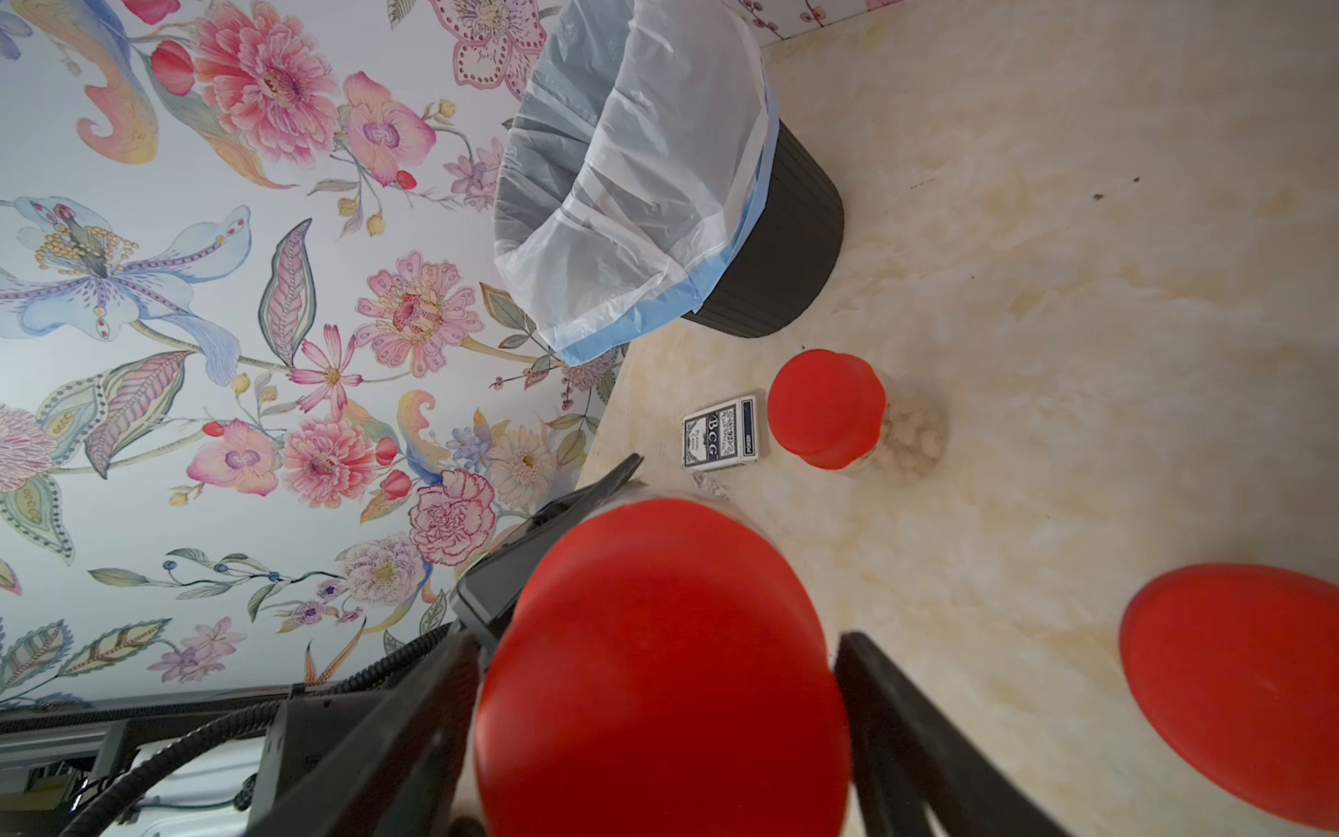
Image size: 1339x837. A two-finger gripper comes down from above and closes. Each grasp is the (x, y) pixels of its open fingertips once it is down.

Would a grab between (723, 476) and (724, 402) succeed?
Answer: Yes

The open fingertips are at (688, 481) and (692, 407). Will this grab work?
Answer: No

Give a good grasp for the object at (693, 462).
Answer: [[723, 481], [726, 398]]

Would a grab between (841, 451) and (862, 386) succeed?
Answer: No

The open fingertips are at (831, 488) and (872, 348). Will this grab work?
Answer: Yes

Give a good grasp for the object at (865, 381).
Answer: [[813, 481], [868, 346]]

